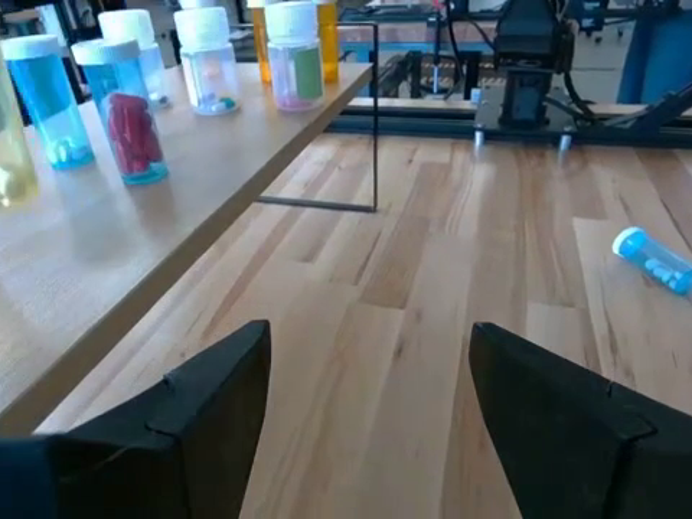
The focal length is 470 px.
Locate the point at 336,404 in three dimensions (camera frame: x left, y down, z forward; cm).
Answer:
(0.6, 9.0, 29.0)

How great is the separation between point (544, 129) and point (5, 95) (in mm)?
587

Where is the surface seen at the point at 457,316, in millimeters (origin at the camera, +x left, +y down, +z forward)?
(-84, 43, 353)

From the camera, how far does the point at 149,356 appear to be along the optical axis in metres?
0.332

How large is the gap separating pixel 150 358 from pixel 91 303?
0.200 metres

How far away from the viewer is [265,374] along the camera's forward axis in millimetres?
97

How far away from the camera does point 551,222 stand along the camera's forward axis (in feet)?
1.502

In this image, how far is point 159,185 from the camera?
22.1 cm

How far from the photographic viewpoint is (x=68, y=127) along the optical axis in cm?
23.9

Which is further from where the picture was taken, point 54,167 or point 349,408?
point 349,408

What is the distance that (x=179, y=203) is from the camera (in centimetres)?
20.3

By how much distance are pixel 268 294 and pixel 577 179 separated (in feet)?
1.241

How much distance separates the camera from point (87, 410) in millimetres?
293

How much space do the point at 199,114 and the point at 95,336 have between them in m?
0.212

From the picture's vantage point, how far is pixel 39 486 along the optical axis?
3.4 centimetres

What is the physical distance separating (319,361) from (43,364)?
8.30 inches

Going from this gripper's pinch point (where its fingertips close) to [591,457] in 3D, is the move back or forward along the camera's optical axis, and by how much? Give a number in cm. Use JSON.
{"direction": "back", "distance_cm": 4.3}

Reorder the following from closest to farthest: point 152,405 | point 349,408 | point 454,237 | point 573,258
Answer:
point 152,405 → point 349,408 → point 573,258 → point 454,237

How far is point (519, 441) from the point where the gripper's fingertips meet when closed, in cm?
3.6

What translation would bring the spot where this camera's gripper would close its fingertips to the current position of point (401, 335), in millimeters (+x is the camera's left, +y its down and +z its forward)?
(-32, 35, 229)

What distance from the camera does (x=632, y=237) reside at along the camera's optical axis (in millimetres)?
389

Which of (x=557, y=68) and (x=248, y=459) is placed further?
(x=557, y=68)

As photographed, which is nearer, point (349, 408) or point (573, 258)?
point (349, 408)

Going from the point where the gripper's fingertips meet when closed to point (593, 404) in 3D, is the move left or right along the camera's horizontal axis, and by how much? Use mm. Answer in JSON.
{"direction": "right", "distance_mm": 28}

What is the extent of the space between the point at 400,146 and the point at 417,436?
458 millimetres

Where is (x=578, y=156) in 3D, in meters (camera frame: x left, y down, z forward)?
(-0.292, -0.129, 0.589)

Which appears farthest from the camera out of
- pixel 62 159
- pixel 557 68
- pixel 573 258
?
pixel 557 68
